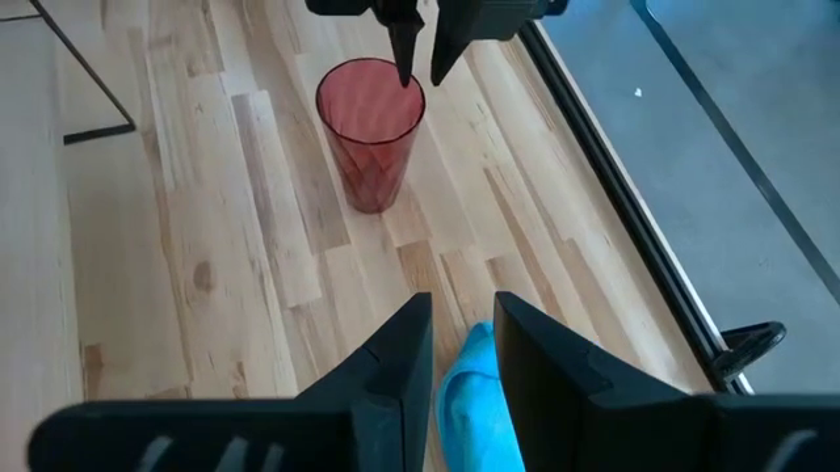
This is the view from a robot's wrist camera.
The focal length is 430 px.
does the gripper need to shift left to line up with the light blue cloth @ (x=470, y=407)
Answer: no
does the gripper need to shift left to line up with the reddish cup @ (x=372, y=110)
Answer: yes
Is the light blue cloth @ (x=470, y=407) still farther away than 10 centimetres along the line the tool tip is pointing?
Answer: yes
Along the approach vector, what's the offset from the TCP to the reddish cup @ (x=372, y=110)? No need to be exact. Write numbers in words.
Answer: thirty-three centimetres
